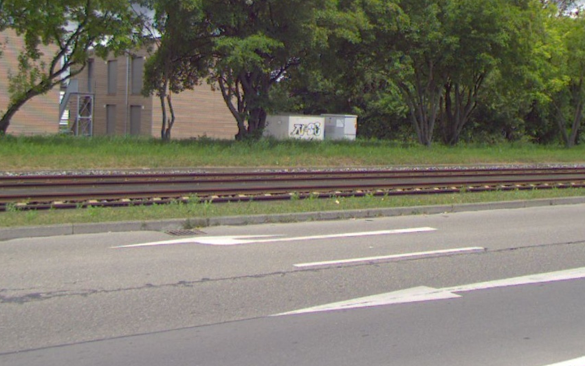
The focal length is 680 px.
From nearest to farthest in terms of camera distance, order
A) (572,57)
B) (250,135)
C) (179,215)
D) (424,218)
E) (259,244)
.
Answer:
(259,244) → (179,215) → (424,218) → (250,135) → (572,57)

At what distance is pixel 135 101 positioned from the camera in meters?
41.2

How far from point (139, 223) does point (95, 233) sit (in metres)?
0.83

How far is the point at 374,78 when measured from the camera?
49580 millimetres

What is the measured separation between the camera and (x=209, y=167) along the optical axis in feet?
60.7

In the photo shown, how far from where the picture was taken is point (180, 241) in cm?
826

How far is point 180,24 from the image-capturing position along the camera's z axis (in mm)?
20623

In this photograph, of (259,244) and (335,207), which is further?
(335,207)

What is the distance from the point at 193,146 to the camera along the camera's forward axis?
21.5 m

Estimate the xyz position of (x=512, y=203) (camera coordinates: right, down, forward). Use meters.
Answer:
(4.20, 0.37, 13.28)

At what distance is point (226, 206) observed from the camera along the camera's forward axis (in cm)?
1067

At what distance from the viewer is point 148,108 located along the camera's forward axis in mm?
39194

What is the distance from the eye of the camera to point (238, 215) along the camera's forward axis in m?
10.3

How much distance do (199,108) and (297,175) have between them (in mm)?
23875

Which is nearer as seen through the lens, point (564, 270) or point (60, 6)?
point (564, 270)

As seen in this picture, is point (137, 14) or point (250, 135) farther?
point (250, 135)

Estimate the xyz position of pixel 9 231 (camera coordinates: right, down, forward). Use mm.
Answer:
(-3564, 584, 8442)

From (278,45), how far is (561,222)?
46.0ft

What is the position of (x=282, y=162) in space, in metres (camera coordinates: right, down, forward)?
(-0.32, -0.63, 20.88)

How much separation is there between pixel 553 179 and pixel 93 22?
1493 centimetres

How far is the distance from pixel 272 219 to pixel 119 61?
115 ft

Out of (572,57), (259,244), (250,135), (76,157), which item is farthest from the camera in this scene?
(572,57)

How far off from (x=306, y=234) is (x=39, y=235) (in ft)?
11.2
